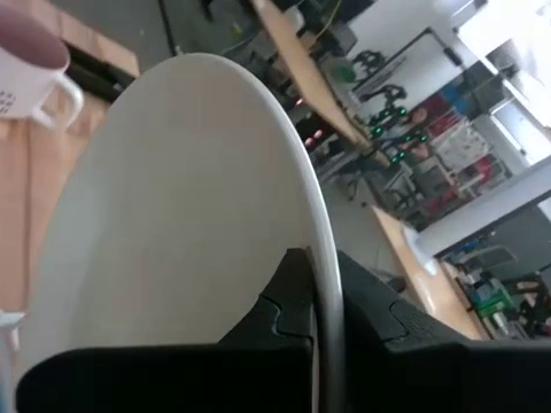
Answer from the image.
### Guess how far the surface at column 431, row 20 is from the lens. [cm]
390.5cm

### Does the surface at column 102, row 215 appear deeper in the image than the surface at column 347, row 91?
no

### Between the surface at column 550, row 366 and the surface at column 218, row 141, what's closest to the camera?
the surface at column 550, row 366

